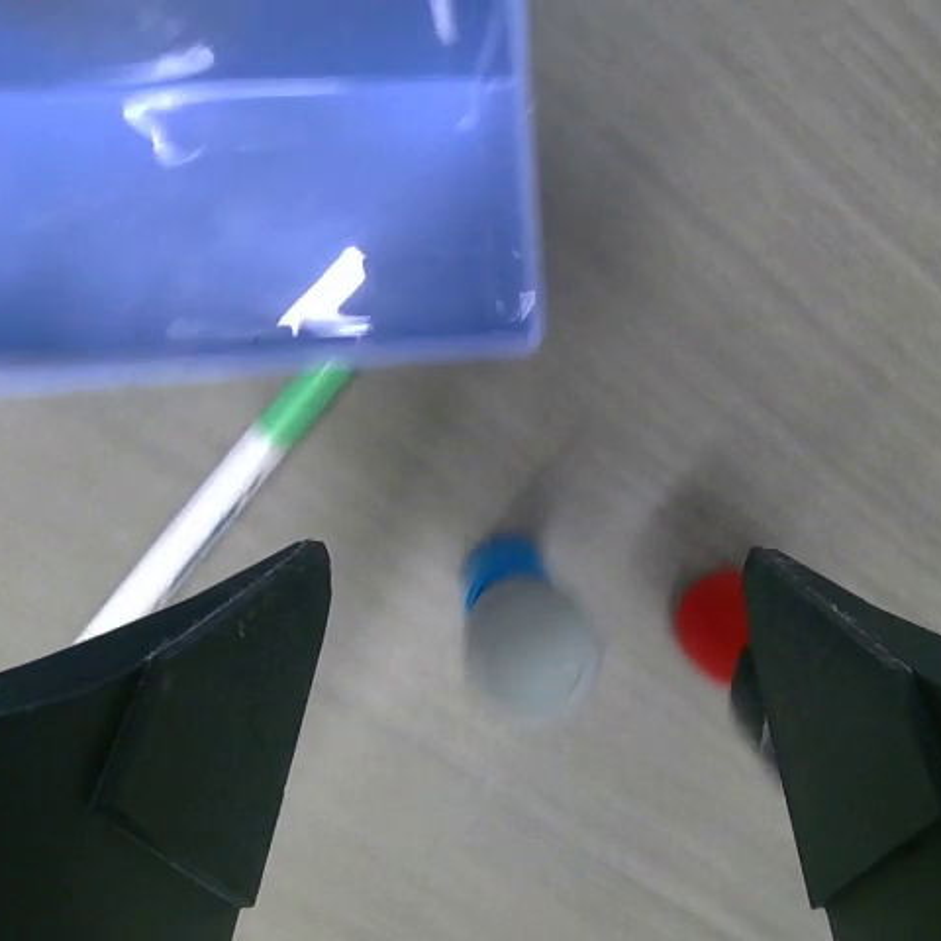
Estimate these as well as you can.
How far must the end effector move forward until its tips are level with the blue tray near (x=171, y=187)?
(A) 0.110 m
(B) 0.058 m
A

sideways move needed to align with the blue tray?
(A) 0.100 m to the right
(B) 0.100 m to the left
B

